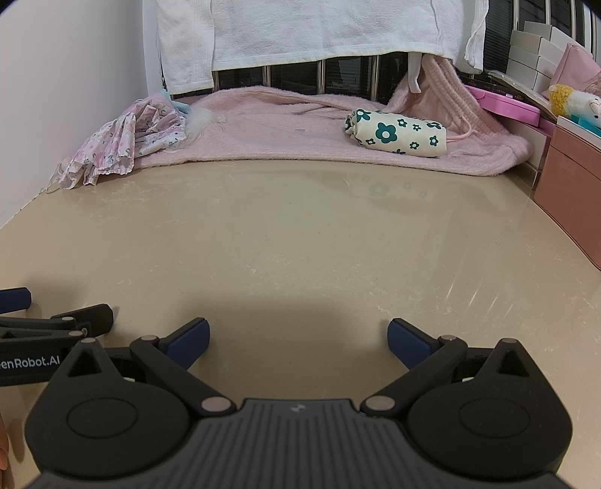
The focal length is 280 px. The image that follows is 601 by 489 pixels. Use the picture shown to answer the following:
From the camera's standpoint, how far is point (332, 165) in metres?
0.372

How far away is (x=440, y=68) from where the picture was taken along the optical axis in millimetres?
431

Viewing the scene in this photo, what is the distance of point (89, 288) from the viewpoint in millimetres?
188

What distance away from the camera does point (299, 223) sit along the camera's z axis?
0.258m

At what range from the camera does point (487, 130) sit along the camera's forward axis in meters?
0.433

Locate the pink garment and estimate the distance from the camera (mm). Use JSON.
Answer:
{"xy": [281, 123], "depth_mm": 467}

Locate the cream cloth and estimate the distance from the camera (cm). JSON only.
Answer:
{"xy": [398, 131], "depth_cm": 35.9}

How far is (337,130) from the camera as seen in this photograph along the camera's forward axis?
47.0cm

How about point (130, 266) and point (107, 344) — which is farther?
point (130, 266)

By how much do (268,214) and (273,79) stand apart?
1.729 feet

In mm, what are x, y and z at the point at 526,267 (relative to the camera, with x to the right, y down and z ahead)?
(221, 10, 212)

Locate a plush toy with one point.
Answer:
[575,99]

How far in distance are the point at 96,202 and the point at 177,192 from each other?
0.131 meters

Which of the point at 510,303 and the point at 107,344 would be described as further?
the point at 510,303

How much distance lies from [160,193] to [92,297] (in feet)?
0.570

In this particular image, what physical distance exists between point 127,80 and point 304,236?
2.522ft

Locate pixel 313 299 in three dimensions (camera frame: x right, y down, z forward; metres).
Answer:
(0.009, 0.029, 0.187)

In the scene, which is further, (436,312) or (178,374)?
(436,312)

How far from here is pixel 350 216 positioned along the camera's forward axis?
0.268 metres

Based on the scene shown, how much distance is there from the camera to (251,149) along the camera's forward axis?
1.263 ft
